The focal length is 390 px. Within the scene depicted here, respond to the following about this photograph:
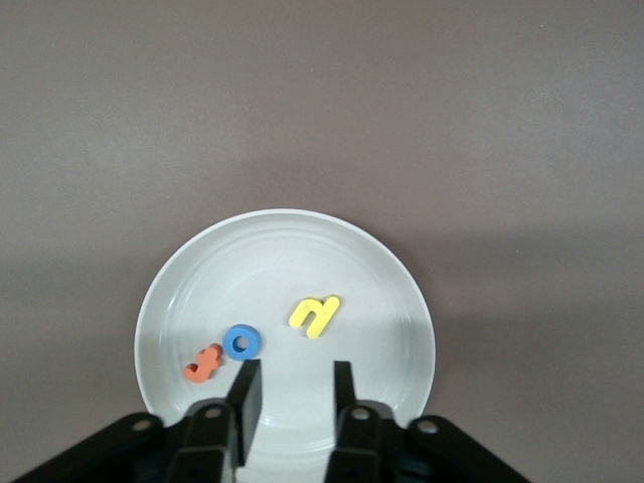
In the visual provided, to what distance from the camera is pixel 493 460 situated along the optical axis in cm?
9.7

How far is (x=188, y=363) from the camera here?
0.275 meters

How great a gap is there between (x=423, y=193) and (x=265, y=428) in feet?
0.666

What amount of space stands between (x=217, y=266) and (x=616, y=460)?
1.067 feet

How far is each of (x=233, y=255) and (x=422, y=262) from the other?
0.130 meters

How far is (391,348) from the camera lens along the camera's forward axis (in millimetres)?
271

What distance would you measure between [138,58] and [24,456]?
30.5 centimetres

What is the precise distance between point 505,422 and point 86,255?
1.076 ft

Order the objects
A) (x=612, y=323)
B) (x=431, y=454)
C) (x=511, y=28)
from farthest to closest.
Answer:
(x=612, y=323), (x=511, y=28), (x=431, y=454)

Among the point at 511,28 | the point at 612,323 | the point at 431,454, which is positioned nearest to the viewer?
the point at 431,454

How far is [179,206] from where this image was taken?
0.269m

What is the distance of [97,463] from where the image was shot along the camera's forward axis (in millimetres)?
96

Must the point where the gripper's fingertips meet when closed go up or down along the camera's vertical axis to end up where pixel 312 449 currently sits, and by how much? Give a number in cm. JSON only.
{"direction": "down", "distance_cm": 9.1}

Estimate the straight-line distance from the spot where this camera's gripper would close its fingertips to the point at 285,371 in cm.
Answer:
12.0

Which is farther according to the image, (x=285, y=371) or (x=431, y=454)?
(x=285, y=371)

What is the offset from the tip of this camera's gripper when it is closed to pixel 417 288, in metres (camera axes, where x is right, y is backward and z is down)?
(0.070, -0.086, -0.031)

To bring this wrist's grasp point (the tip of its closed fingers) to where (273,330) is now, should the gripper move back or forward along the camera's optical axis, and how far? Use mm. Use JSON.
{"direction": "forward", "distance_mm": 111}

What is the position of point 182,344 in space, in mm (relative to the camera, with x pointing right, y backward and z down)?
(-99, -271, 71)

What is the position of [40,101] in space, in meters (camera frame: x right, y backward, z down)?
(-0.193, -0.262, -0.096)

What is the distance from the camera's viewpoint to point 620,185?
0.264 meters

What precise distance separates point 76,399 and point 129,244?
5.00 inches

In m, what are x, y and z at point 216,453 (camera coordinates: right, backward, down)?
(-0.026, -0.094, 0.051)

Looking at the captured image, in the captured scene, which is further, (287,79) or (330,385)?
(330,385)

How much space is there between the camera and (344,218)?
269mm

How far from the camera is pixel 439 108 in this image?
0.259 metres

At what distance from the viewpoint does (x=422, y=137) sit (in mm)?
262

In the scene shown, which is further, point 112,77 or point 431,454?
point 112,77
